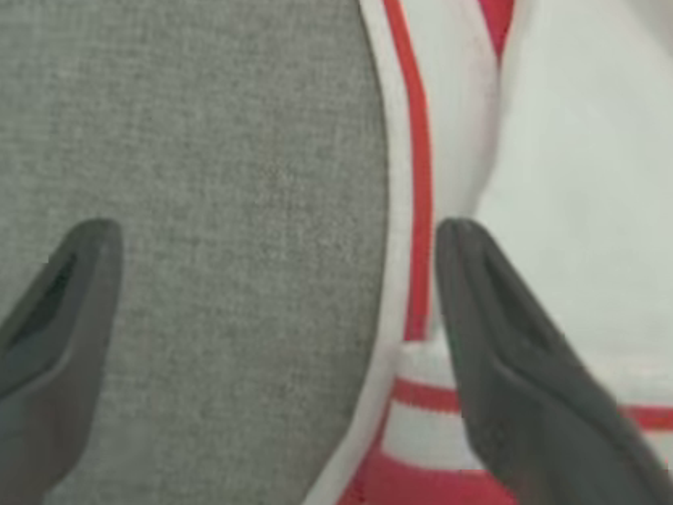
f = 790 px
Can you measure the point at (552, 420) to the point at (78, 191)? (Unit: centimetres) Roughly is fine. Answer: About 9 centimetres.
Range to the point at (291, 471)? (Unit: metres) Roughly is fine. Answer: About 0.14 metres.
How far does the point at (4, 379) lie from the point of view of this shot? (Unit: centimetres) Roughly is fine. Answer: About 8 centimetres.
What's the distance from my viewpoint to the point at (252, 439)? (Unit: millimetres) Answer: About 135 millimetres.
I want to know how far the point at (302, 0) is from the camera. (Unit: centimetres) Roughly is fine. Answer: About 16 centimetres.
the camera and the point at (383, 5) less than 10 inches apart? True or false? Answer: True.
